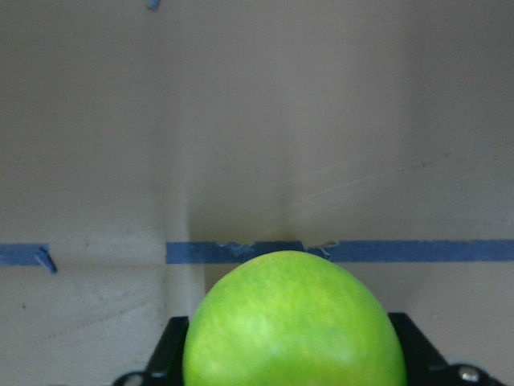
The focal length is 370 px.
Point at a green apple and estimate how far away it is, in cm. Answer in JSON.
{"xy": [287, 321], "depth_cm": 12.4}
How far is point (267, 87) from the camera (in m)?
0.152
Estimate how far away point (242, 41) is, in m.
0.149
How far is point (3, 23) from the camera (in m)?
0.147
